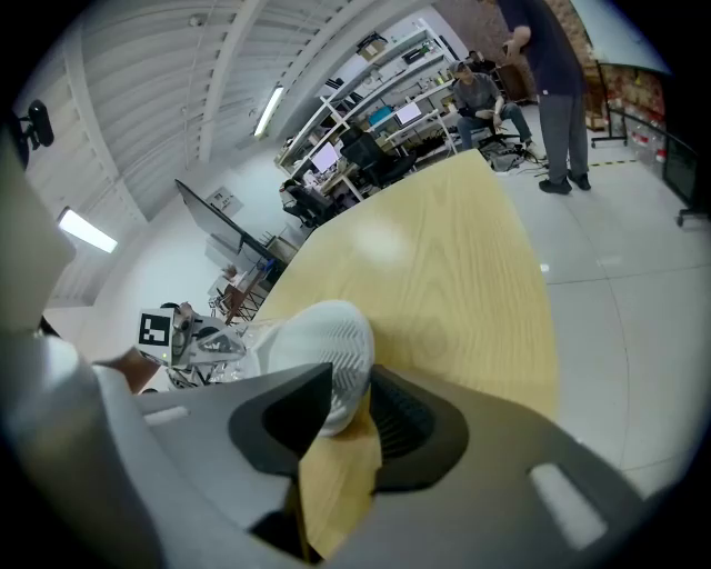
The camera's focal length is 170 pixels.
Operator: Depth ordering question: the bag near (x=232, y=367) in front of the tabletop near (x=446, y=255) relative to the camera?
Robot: Nope
